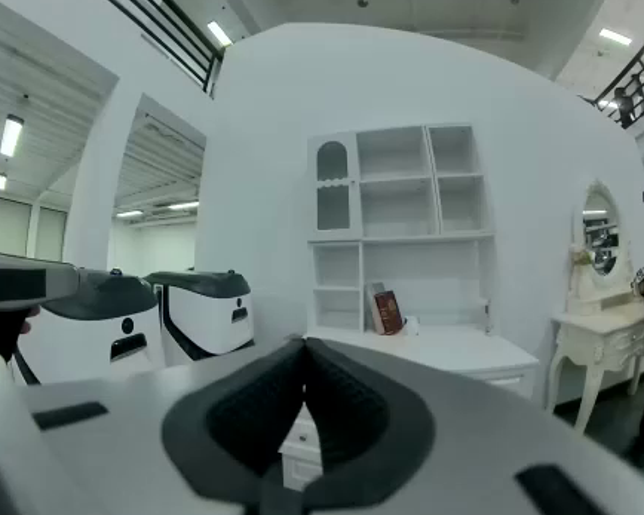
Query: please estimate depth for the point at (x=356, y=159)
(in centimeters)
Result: Maybe 119.7 centimeters.
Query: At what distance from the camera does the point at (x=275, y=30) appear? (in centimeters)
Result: Somewhere near 174.7 centimeters.
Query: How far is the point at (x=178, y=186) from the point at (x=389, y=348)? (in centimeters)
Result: Close to 436.1 centimeters.
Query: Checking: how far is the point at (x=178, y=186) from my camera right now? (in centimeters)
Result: It's about 362.1 centimeters away.
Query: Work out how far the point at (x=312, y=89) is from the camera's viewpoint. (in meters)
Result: I'd say 1.569 meters.
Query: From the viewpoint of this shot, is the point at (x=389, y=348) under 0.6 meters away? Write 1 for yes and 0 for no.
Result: 0
